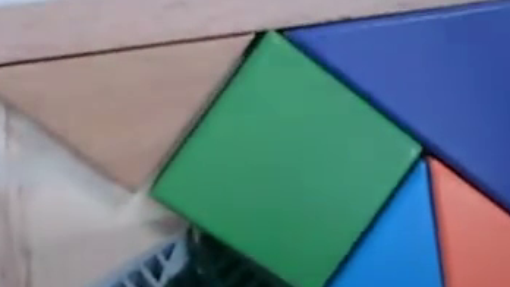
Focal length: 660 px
how wide would u say the green square seen at <286, 160> is
I need it in mm. Answer in JSON.
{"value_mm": 35}
how far away is the dark blue triangle seen at <453, 92> from the camera in this shot
I need it in mm. Answer in JSON.
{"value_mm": 119}
Give me the range from the camera to the light blue triangle seen at <394, 283>. I need it in mm. Answer in JSON.
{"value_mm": 121}
What depth does the camera see the green square seen at <286, 160> at, in mm? Answer in JSON.
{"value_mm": 117}
